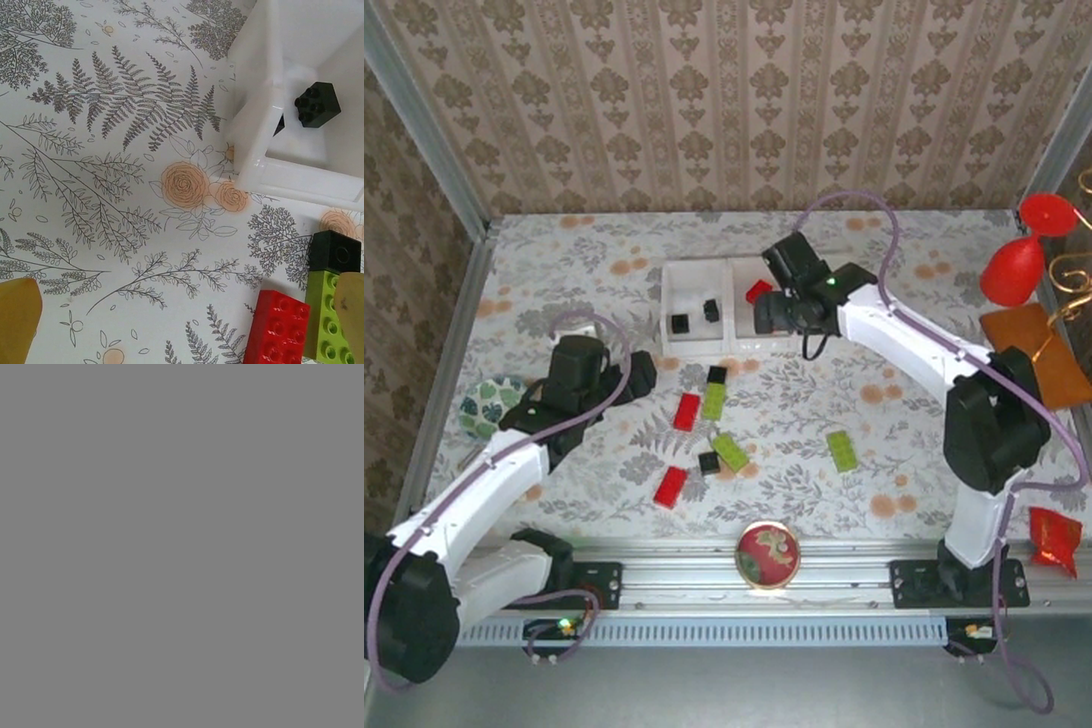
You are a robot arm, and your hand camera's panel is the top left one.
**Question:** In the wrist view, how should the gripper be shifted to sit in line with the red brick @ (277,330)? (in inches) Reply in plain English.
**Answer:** Adjust 2.5in to the right and 4.2in down.

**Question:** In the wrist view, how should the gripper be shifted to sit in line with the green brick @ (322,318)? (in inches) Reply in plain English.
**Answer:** Adjust 3.9in to the right and 4.3in down.

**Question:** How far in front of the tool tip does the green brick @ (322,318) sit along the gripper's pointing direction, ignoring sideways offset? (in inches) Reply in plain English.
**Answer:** 3.1in.

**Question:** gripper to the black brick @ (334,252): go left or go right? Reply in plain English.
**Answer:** Should be right.

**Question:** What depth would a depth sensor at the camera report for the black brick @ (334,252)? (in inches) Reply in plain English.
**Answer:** Maybe 9.0in.

